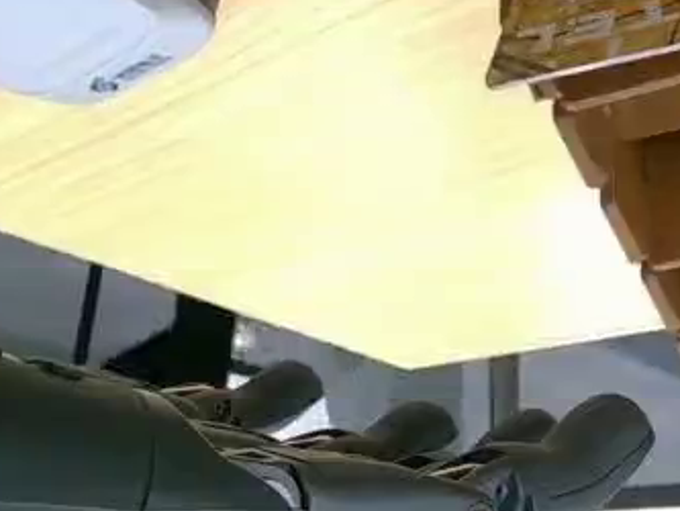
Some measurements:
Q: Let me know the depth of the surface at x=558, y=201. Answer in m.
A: roughly 0.429 m
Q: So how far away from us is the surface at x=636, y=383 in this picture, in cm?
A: roughly 394.2 cm
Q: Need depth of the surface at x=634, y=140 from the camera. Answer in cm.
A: roughly 20.5 cm
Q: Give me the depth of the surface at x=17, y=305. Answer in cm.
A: roughly 324.5 cm
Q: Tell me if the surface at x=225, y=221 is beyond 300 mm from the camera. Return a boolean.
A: true
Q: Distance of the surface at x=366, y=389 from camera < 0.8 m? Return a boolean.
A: false
